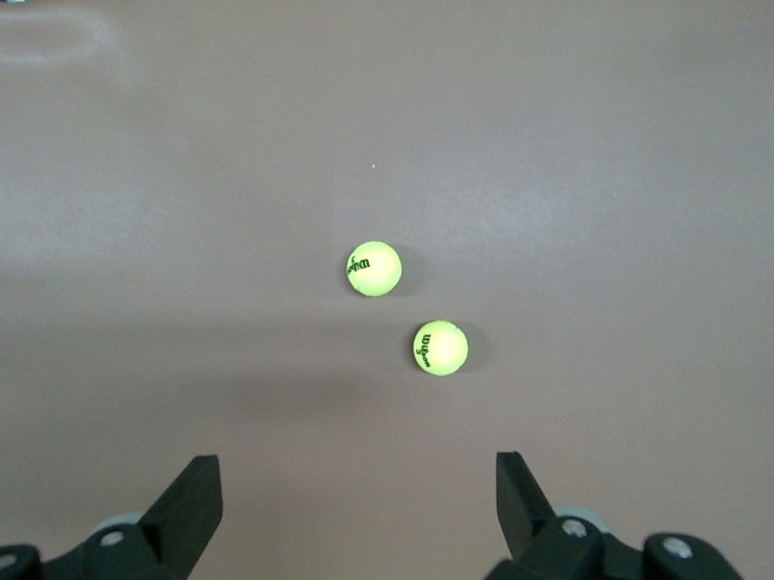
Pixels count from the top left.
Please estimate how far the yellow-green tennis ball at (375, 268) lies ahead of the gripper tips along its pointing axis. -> ~40.3 centimeters
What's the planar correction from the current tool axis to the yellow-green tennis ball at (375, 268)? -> left 0.2 centimeters, up 4.1 centimeters
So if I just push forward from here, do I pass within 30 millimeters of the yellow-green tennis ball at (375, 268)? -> no
